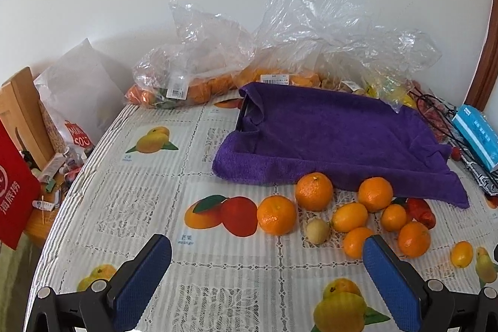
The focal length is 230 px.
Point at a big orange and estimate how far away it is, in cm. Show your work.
Position in the image: (314, 194)
Edges: (314, 172), (314, 211)
Apparent size = 211 - 172 = 39 px
Real size ≈ 4.2 cm
Depth = focal length · real size / apparent size = 230 · 4.2 / 39 = 24.8 cm
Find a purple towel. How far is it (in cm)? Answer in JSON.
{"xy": [297, 131], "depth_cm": 35.8}
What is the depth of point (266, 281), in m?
0.199
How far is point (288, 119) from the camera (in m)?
0.379
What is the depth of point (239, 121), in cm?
32.0
